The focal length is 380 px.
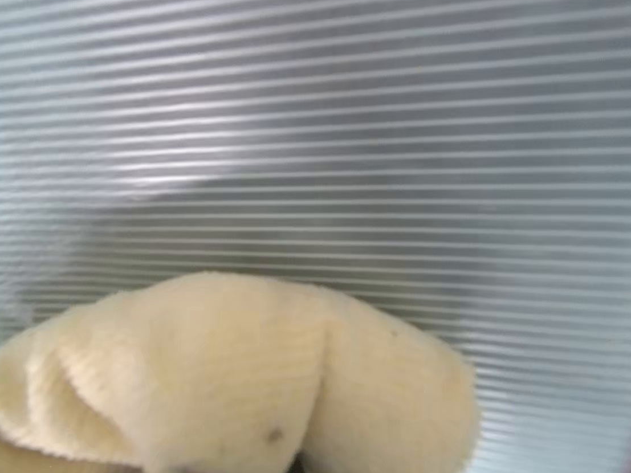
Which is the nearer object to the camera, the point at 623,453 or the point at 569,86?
the point at 569,86

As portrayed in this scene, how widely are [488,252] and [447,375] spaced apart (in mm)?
25

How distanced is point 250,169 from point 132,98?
2.8cm

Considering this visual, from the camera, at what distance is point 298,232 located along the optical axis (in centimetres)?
8.4

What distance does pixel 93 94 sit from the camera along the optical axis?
0.070 meters

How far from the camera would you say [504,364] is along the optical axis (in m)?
0.096

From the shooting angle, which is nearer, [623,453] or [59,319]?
[59,319]

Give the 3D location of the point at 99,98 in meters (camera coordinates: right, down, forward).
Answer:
(-0.045, -0.027, 0.071)

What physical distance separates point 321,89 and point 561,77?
0.038 m

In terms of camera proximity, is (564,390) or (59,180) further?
(564,390)

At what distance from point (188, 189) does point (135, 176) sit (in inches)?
0.49

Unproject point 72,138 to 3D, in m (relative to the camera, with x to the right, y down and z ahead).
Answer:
(-0.053, -0.020, 0.074)

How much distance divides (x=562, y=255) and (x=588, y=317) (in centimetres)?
1.4

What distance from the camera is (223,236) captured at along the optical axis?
84mm

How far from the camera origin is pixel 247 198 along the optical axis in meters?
0.080

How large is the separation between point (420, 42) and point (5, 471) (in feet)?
0.357

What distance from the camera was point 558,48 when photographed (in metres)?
0.069

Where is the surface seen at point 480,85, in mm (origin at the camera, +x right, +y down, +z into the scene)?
(27, -24, 71)

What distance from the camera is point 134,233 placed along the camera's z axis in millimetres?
83

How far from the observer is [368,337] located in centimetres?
8.1

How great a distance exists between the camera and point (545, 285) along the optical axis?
87 millimetres
